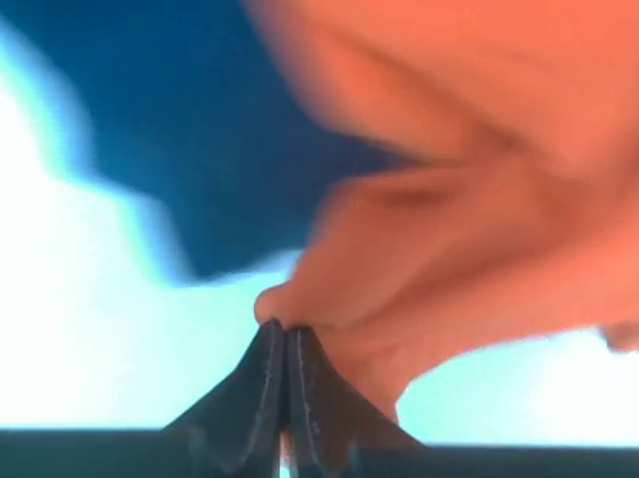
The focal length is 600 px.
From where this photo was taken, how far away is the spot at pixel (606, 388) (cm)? Around 28.4 centimeters.
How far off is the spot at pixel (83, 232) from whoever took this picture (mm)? Around 351 millimeters.
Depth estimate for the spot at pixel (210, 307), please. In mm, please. Around 331 millimeters.
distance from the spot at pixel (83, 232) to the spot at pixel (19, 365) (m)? Around 0.101 meters.
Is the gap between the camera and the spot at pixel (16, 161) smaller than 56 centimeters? Yes.
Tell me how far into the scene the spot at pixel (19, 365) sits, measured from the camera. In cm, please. Around 36.9 centimeters.
